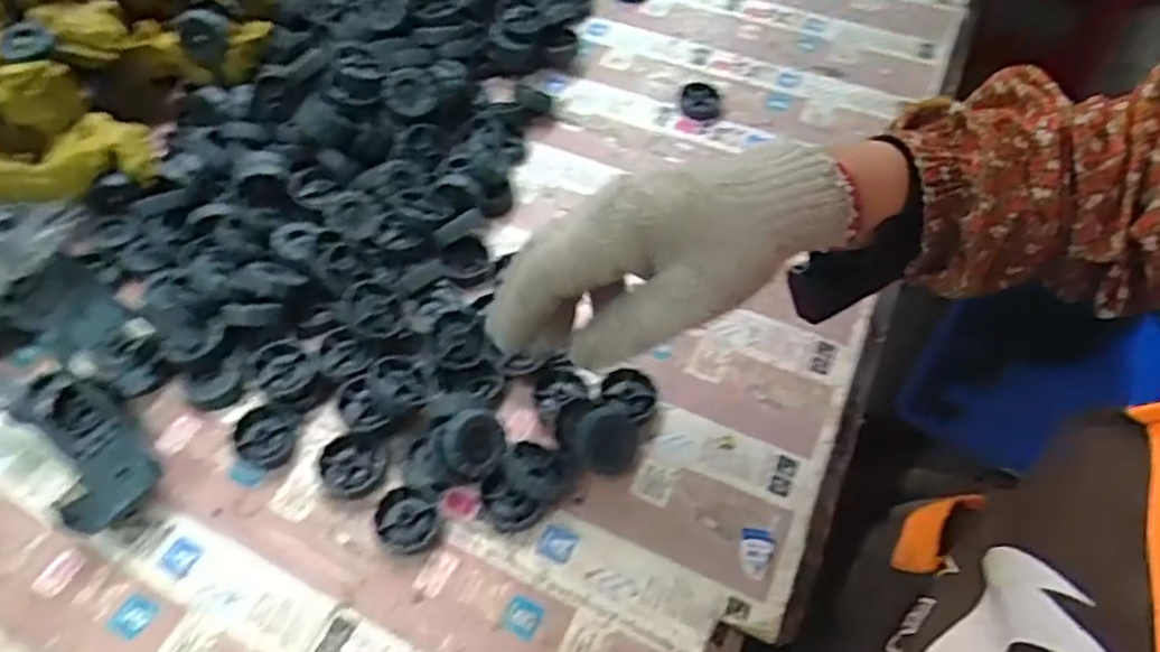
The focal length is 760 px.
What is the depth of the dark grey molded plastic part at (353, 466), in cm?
45.1
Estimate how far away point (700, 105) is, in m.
0.63
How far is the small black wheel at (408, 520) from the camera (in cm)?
43.5
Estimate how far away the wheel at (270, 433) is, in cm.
46.3
